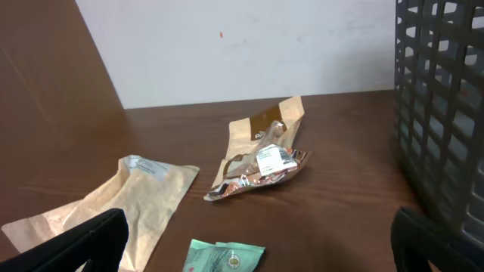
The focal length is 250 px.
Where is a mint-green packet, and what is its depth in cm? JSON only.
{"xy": [222, 257], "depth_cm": 23.2}
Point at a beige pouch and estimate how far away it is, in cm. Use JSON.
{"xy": [147, 187], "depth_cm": 35.1}
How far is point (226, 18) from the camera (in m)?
0.55
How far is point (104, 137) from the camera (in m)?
0.60
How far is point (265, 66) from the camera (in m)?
0.59
